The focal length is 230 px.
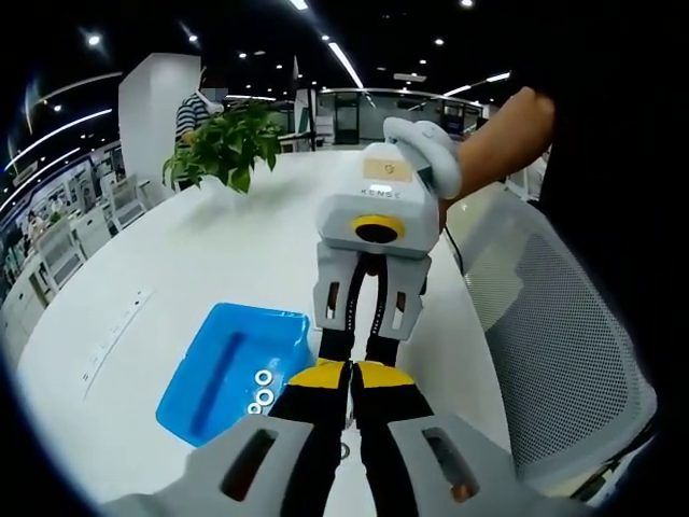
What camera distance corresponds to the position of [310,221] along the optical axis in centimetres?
54.9

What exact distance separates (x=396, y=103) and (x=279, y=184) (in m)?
5.733

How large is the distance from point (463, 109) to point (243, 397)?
6816 mm

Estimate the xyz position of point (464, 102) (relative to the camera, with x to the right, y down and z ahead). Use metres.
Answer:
(3.068, -4.203, 4.432)

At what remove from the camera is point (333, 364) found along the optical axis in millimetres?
112

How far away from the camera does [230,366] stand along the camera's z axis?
223mm

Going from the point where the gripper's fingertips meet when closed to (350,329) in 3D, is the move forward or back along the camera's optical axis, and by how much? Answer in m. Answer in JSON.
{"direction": "forward", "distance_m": 0.043}

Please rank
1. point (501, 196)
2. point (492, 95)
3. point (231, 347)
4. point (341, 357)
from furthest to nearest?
point (492, 95) → point (501, 196) → point (231, 347) → point (341, 357)

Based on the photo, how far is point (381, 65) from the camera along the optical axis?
3.607m

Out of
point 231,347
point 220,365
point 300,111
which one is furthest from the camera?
point 300,111

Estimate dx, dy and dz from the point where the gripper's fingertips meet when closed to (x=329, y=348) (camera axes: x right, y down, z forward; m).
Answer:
(-0.017, 0.004, 0.036)

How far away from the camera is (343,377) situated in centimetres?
9.7

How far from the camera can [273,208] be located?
0.634 meters

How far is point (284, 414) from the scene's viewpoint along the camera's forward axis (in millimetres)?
60

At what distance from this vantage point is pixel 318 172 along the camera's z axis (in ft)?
3.325

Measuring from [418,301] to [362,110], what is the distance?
6.353 m

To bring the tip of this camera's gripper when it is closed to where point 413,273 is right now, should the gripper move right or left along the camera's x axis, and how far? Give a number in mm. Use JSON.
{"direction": "right", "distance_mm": 42}

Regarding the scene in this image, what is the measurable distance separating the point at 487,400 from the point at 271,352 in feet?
0.846

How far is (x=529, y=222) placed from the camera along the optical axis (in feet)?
0.921

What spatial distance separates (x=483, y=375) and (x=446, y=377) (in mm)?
50

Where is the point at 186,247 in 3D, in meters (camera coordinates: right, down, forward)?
(-0.402, -0.032, 0.458)

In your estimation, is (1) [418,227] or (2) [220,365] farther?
(2) [220,365]

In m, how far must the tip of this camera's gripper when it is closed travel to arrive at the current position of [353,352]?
0.146

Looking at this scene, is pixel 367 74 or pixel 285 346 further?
pixel 367 74

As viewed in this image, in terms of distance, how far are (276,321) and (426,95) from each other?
21.379 feet

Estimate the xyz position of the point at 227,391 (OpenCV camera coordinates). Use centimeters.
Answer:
(-13.5, 14.5, 19.5)

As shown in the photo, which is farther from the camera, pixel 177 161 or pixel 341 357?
pixel 177 161
